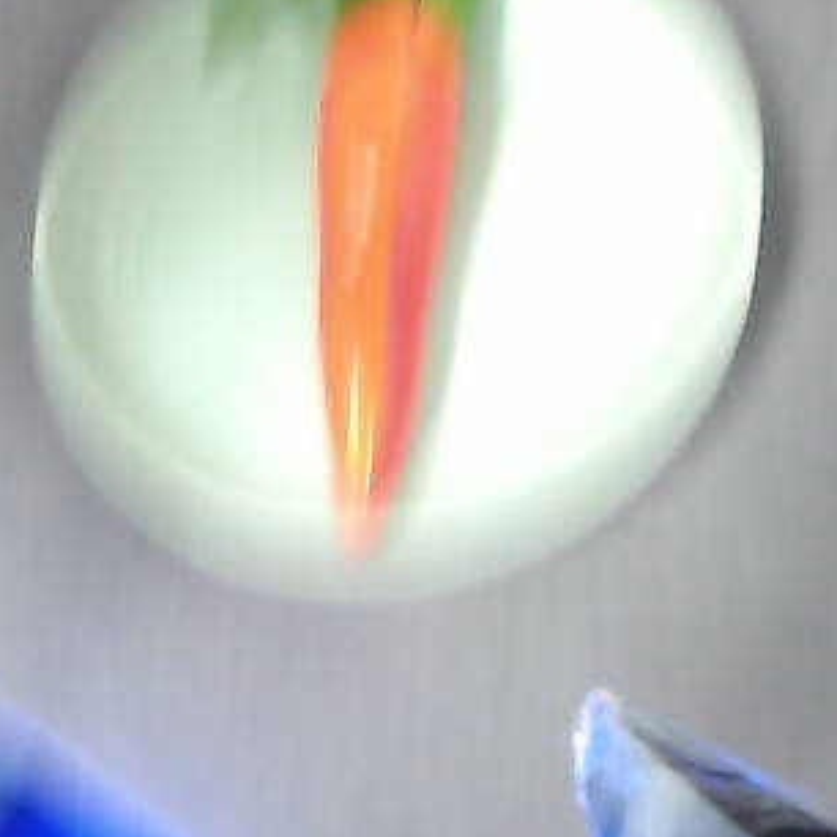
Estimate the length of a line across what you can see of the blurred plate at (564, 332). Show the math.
Real size ≈ 21.0 cm
Edge pixels: (36, 232), (756, 232)
Size in pixels = 756 - 36 = 720 px
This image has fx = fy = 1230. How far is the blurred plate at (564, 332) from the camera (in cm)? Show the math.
Distance from the camera = focal length * real size / size in pixels = 1230 * 21.0 / 720 = 35.9 cm
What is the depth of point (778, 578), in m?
0.312
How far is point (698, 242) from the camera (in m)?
0.327
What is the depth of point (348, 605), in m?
0.341
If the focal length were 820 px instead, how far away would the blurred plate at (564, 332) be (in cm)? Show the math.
Distance from the camera = focal length * real size / size in pixels = 820 * 21.0 / 720 = 23.9 cm
